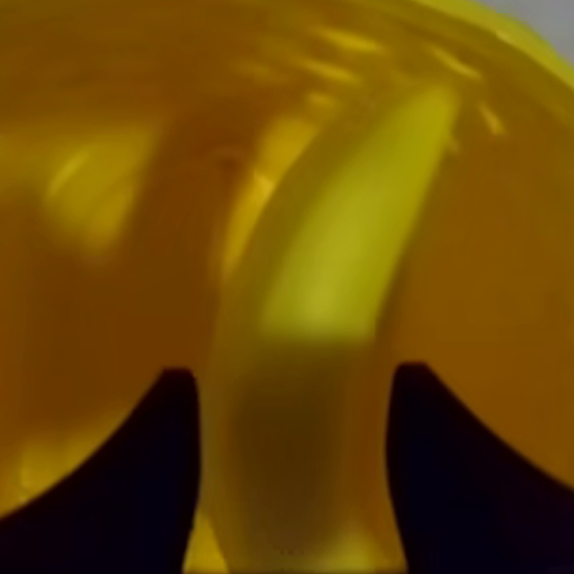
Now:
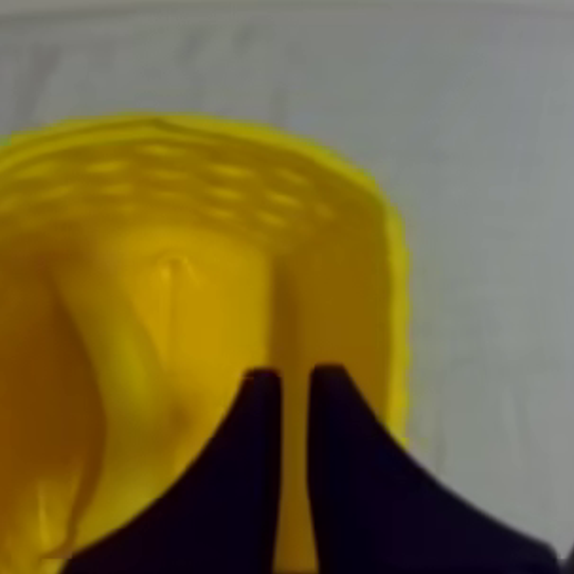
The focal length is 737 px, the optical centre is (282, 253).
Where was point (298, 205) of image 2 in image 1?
[455, 108]
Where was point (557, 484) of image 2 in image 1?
out of view
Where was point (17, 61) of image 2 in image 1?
out of view
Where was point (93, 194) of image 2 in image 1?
[124, 56]
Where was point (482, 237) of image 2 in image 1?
out of view
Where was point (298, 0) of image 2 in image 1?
out of view
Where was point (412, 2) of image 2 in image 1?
out of view
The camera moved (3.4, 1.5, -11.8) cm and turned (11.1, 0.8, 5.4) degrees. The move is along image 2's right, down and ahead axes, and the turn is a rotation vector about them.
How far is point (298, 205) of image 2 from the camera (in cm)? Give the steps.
In image 1: (455, 108)
Lens distortion: too large to triangulate
Depth by eye ~ 30.9 cm
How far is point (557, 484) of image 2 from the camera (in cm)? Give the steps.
In image 1: out of view, so can't triangulate
Depth by eye ~ 36.0 cm
